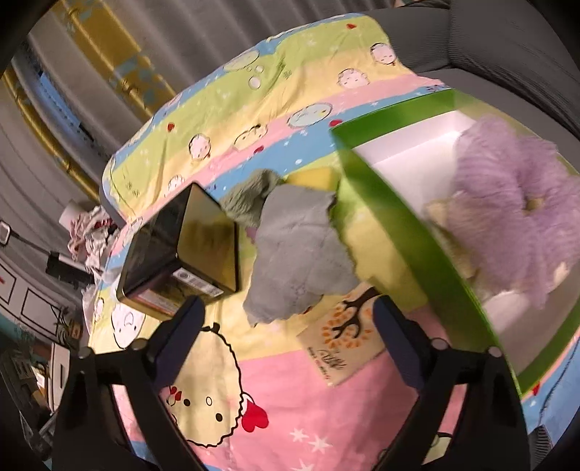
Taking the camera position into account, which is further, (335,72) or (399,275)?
(335,72)

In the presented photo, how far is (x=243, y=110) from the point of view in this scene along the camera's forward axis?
49.7 centimetres

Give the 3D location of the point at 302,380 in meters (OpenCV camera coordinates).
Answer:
(0.009, 0.121, 0.160)

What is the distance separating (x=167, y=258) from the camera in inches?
7.20

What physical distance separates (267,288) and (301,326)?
4.7cm

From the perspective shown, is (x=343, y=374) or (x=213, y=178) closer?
(x=343, y=374)

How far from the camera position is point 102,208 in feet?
2.06

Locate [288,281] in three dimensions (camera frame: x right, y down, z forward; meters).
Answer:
(-0.003, 0.037, 0.185)

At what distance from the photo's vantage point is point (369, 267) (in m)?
0.19

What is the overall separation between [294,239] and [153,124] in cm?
62.8

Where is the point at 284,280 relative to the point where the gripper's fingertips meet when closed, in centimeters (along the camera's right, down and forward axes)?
(-0.7, 0.0, 5.6)

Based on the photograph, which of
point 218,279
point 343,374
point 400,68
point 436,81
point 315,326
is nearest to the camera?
point 343,374

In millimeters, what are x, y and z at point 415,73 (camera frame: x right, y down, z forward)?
(324, -428, 395)

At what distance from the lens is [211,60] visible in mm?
688

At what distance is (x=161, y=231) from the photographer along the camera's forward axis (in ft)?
0.72

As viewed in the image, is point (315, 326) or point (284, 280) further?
point (284, 280)

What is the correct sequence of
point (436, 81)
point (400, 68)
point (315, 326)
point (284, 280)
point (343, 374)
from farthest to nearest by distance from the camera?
point (400, 68) > point (436, 81) > point (284, 280) > point (315, 326) > point (343, 374)

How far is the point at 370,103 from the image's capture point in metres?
0.36

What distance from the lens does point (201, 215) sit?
0.24 m

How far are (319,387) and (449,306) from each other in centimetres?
11.7

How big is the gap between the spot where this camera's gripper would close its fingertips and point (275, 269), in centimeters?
6.3

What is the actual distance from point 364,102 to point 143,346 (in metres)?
0.48

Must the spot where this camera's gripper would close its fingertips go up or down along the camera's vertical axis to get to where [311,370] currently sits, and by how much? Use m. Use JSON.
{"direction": "down", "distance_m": 0.075}

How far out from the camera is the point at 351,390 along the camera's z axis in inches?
5.40

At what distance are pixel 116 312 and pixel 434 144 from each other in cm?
65.5

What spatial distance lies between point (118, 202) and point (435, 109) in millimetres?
846

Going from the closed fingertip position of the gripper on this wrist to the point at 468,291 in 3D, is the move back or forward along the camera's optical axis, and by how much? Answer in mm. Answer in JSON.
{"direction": "back", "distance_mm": 48}
